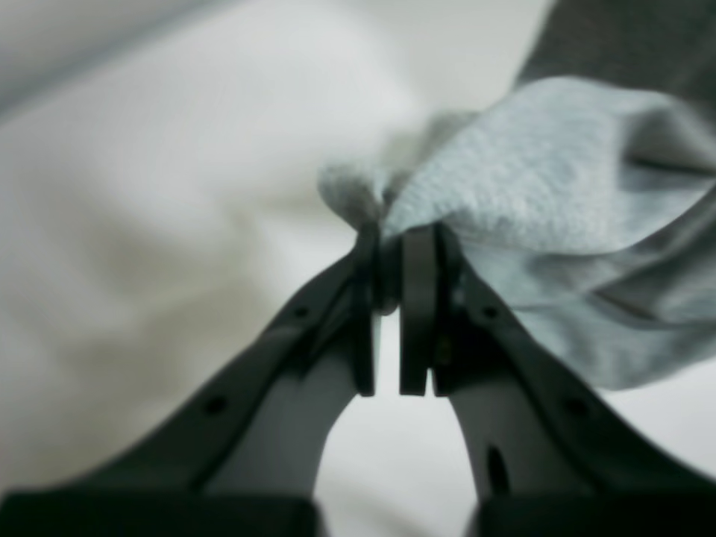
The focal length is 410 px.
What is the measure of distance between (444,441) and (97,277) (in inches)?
11.52

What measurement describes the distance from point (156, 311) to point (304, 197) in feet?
0.455

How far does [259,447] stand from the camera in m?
0.064

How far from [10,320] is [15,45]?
24.6 centimetres

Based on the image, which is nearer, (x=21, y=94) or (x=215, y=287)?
(x=215, y=287)

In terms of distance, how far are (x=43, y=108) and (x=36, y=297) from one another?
7.75 inches

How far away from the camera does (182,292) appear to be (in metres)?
0.318

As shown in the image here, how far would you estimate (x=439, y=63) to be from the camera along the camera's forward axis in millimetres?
323

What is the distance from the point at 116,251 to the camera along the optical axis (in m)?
0.345

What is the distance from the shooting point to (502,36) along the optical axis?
12.47 inches

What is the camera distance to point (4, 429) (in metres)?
0.321

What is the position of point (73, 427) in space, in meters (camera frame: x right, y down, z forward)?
(-0.201, 0.113, 0.308)

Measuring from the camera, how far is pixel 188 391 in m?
0.293

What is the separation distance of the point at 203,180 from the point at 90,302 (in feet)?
0.419

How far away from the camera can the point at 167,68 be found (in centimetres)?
40.0

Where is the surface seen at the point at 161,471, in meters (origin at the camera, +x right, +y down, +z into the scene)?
(-0.025, 0.026, 0.054)

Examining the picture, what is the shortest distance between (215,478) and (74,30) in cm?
48.5

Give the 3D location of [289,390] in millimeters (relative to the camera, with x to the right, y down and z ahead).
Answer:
(-12, 21, 72)

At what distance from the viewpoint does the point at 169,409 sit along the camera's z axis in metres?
0.293

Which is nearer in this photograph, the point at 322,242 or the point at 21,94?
the point at 322,242
